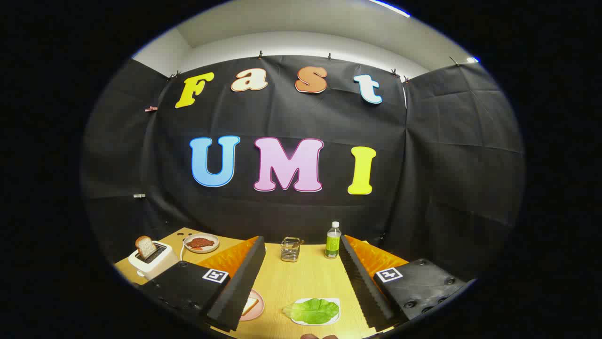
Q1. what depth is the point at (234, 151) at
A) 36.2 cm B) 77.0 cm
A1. B

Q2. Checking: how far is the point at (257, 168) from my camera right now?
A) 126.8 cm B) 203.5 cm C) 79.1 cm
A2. C

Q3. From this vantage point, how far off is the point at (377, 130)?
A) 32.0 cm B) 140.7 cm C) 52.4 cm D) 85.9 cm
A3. D

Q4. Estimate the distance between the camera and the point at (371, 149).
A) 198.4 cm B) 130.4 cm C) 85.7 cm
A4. C

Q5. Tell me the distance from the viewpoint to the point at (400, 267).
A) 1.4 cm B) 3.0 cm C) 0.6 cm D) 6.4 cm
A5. D

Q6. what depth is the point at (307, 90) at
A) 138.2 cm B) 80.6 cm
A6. B

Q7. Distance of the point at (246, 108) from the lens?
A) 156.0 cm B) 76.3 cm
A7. B

